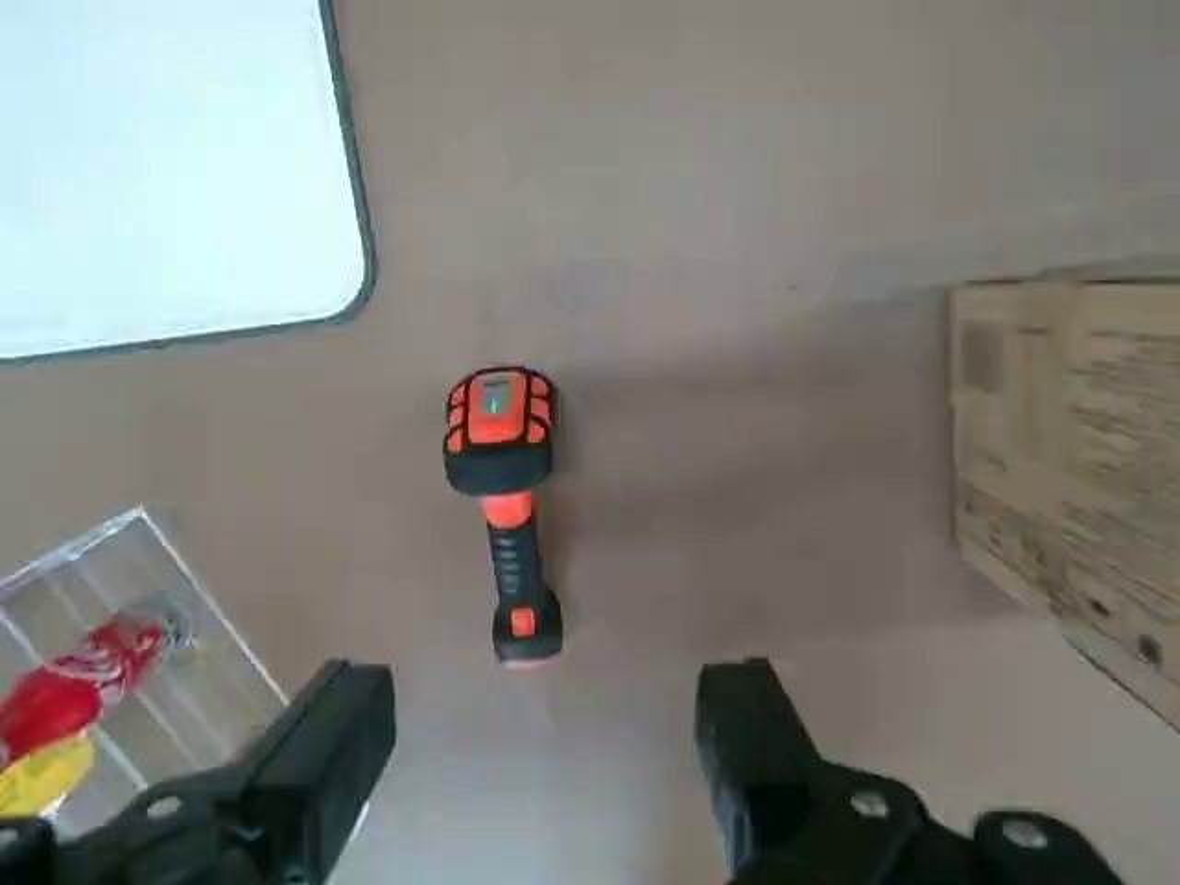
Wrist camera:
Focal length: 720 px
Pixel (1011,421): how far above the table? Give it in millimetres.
82 mm

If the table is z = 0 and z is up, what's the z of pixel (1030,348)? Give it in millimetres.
101 mm

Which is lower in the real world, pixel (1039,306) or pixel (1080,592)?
pixel (1039,306)

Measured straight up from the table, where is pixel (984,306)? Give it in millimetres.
48 mm

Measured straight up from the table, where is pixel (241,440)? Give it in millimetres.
0 mm

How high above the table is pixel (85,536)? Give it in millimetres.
0 mm

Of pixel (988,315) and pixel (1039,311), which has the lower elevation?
pixel (988,315)

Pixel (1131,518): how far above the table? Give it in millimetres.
186 mm

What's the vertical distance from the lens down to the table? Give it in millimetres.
507 mm

